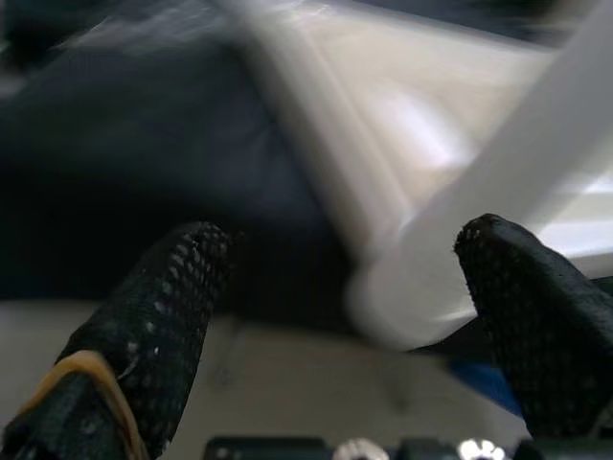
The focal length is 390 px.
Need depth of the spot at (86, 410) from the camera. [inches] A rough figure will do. ~2 inches
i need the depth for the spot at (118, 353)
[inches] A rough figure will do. ~2 inches
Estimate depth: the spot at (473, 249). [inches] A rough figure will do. ~4 inches
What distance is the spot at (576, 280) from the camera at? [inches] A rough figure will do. ~3 inches
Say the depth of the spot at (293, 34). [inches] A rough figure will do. ~14 inches
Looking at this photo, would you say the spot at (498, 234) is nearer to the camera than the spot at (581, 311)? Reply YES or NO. NO
